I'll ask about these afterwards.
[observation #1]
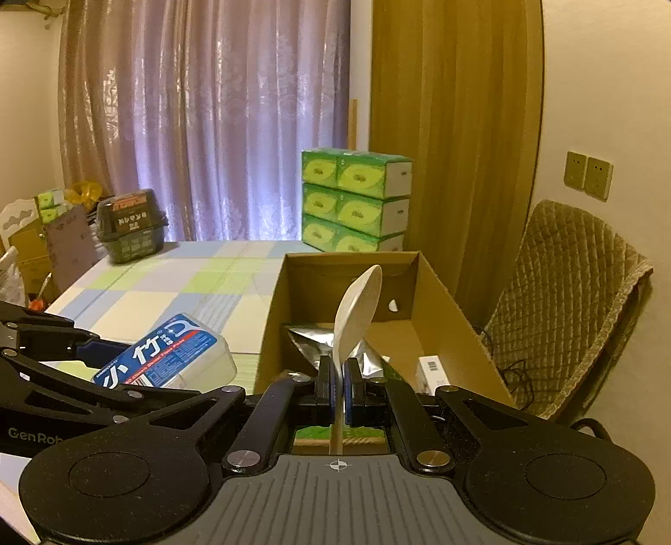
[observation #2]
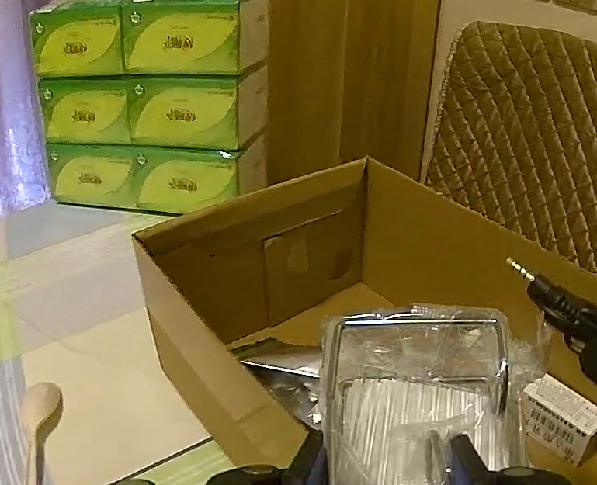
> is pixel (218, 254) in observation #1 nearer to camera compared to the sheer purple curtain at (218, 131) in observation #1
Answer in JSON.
{"value": true}
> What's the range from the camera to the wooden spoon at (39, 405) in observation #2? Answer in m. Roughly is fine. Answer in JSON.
{"value_m": 0.42}
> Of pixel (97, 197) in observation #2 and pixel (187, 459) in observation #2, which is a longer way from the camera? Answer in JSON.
{"value": "pixel (97, 197) in observation #2"}
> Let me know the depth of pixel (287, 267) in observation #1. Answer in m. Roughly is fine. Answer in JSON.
{"value_m": 0.49}
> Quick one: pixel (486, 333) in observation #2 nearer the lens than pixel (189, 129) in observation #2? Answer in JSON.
{"value": true}
